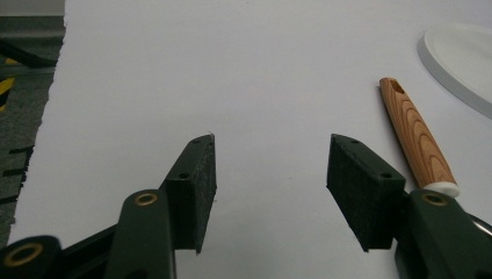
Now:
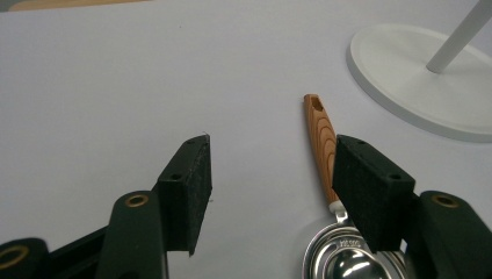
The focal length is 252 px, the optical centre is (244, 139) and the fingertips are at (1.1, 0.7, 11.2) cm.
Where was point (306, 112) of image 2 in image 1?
[385, 94]
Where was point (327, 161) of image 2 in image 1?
[418, 141]
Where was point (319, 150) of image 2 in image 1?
[406, 130]
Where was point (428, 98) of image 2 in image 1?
out of view
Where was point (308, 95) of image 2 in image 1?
[385, 79]
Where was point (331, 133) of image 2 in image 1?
[418, 115]
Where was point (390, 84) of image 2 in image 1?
[471, 79]
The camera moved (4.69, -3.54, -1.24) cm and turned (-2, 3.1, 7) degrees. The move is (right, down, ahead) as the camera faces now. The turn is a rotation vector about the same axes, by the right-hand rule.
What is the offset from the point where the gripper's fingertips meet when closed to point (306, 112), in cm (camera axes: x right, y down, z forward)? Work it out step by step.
In image 1: (385, 94)
Lens distortion: small
Corrected for the turn = (385, 94) rotated by (2, -3.1, -7) degrees = (362, 70)
Parallax in x = 362 − 306 = 56 px
Pixels from centre = 362 − 244 = 118 px
Depth = (focal length × move right − pixels from centre × move ahead) ÷ parallax = (252 × 4.69 − 118 × (-1.24)) ÷ 56 = (1181.88 − (-146.32)) ÷ 56 = 1328.2 ÷ 56 = 23.7 cm
Right of the camera = (x − centre x) × depth ÷ focal length = (306 − 244) × 23.7 ÷ 252 = 5.8 cm
Down from the camera = (y − centre y) × depth ÷ focal length = (112 − 139) × 23.7 ÷ 252 = -2.5 cm
Offset = (right, down, depth) − fingertips = (5.8, -2.5, 23.7) − (1.1, 0.7, 11.2) = (4.7, -3.2, 12.5) cm
Between the fingers? no
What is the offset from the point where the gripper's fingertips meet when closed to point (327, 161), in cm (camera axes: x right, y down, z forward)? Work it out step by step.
In image 1: (418, 141)
Lens distortion: small
Corrected for the turn = (418, 141) rotated by (2, -3.1, -7) degrees = (397, 113)
Parallax in x = 397 − 327 = 70 px
Pixels from centre = 397 − 244 = 153 px
Depth = (focal length × move right − pixels from centre × move ahead) ÷ parallax = (252 × 4.69 − 153 × (-1.24)) ÷ 70 = (1181.88 − (-189.72)) ÷ 70 = 1371.6 ÷ 70 = 19.6 cm
Right of the camera = (x − centre x) × depth ÷ focal length = (327 − 244) × 19.6 ÷ 252 = 6.5 cm
Down from the camera = (y − centre y) × depth ÷ focal length = (161 − 139) × 19.6 ÷ 252 = 1.7 cm
Offset = (right, down, depth) − fingertips = (6.5, 1.7, 19.6) − (1.1, 0.7, 11.2) = (5.4, 1.0, 8.4) cm
Between the fingers? no
